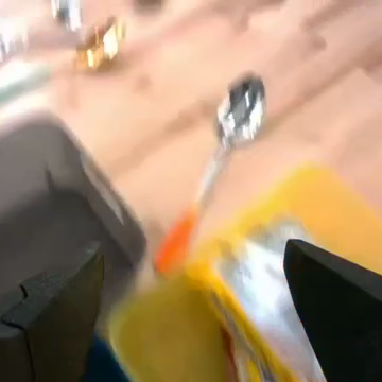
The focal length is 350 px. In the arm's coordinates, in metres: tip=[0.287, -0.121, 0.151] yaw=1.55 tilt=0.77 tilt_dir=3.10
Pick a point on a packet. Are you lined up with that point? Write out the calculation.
Packet: pixel (261, 277)
Going straight down, the gripper lands at: (177, 301)
Gap right in the picture ≈ 0.054 m
Gap up in the picture ≈ 0.013 m
Picture right, in the arm's axes = (cos(yaw), sin(yaw)) = (cos(1.55), sin(1.55)) = (0.021, 1.000)
Picture up, in the arm's axes = (-sin(yaw), cos(yaw)) = (-1.000, 0.021)
Move = gap right × picture right + gap up × picture up = 0.054 × (0.021, 1.000) + 0.013 × (-1.000, 0.021) = (-0.012, 0.054) m
Goal = tip + move = (0.287, -0.121) + (-0.012, 0.054) = (0.275, -0.067) m
Length of the move = √((-0.012)² + 0.054²) = 0.055 m
Lined up (within 0.02 m)? 0.055 ≥ 0.02, so no
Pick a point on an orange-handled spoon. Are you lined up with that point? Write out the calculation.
Orange-handled spoon: pixel (230, 121)
Going straight down, the gripper lands at: (177, 301)
Gap right in the picture ≈ 0.056 m
Gap up in the picture ≈ 0.169 m
Picture right, in the arm's axes = (cos(yaw), sin(yaw)) = (cos(1.55), sin(1.55)) = (0.021, 1.000)
Picture up, in the arm's axes = (-sin(yaw), cos(yaw)) = (-1.000, 0.021)
Move = gap right × picture right + gap up × picture up = 0.056 × (0.021, 1.000) + 0.169 × (-1.000, 0.021) = (-0.168, 0.060) m
Goal = tip + move = (0.287, -0.121) + (-0.168, 0.060) = (0.119, -0.061) m
Length of the move = √((-0.168)² + 0.060²) = 0.178 m
Lined up (within 0.02 m)? 0.178 ≥ 0.02, so no
